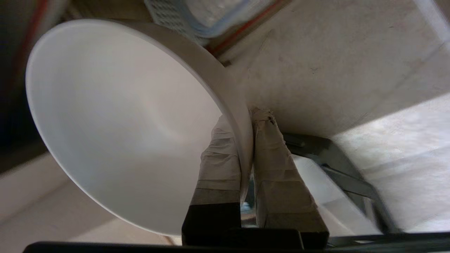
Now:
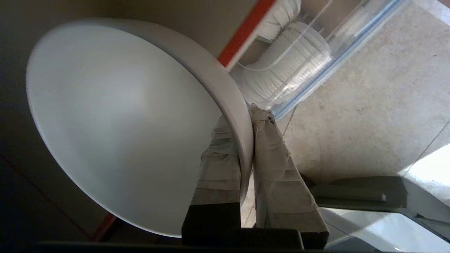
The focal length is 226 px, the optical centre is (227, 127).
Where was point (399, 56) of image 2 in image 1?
[362, 21]
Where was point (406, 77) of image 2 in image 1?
[362, 45]
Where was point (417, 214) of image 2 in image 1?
[325, 162]
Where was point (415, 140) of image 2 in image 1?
[353, 109]
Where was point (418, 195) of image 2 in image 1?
[338, 155]
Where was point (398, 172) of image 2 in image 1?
[331, 137]
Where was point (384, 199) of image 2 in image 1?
[302, 145]
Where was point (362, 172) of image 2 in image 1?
[301, 131]
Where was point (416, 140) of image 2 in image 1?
[354, 109]
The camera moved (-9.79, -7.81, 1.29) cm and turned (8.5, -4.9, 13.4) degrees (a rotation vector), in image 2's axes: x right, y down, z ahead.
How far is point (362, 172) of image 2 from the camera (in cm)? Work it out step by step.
Same point in image 1: (301, 131)
Lens distortion: small
Without the rotation = (301, 131) rotated by (-8.5, 4.9, -13.4) degrees = (326, 145)
Disparity in x = 326 - 362 = -36 px
Pixels from centre = 326 - 227 = 99 px
Depth = (focal length * move right - pixels from centre * move ahead) / disparity = (226 * (-9.79) - 99 * 1.29) / (-36) = (-2212.54 - 127.71) / (-36) = -2340.25 / (-36) = 65.0 cm
